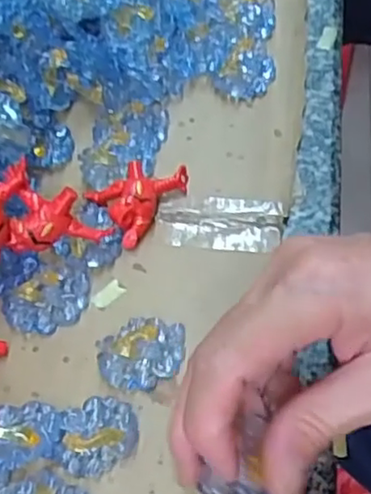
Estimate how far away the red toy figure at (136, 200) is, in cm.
30.8
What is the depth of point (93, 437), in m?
0.256
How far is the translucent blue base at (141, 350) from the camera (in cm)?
27.9
